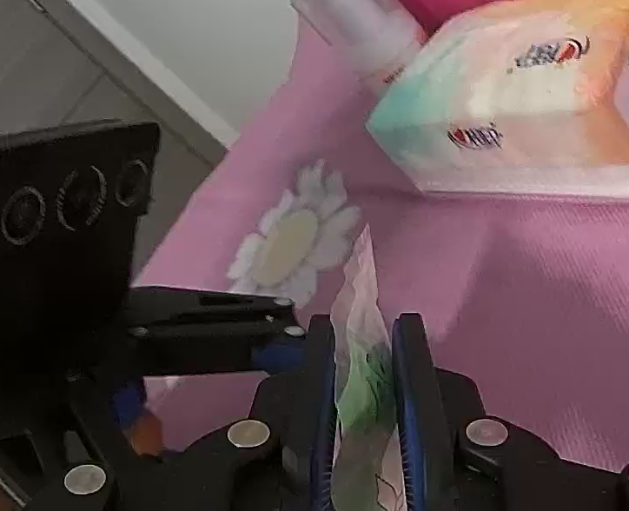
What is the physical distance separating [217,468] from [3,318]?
11.4 centimetres

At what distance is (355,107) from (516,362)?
0.296 m

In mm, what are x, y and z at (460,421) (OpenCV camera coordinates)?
(24, 29, 86)

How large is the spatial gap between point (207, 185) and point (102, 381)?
0.463 meters

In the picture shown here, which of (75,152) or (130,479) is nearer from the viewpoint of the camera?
(130,479)

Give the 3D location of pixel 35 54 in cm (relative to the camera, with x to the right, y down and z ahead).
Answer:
(-82.8, -55.2, 132.5)

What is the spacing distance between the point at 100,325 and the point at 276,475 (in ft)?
0.473

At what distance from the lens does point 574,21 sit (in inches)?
6.23

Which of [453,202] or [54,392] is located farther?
[453,202]

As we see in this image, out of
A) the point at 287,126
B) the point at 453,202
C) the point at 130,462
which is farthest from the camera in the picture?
the point at 287,126

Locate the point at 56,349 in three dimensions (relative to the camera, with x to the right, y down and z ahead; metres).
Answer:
(-0.094, 0.036, 0.177)

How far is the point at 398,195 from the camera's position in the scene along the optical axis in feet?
0.957

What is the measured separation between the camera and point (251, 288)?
36.3cm

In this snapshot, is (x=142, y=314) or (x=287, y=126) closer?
(x=142, y=314)

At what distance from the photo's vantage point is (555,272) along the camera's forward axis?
179 mm

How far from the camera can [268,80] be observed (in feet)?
3.664

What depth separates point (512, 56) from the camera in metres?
0.174

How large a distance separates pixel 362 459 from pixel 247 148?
0.511m

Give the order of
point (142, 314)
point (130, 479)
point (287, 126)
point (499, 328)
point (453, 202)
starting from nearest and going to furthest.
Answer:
point (130, 479) < point (499, 328) < point (142, 314) < point (453, 202) < point (287, 126)

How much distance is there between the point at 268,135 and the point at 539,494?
20.60 inches

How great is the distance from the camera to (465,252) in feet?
0.734

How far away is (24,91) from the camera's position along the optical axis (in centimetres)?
132.9

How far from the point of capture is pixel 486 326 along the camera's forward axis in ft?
0.626
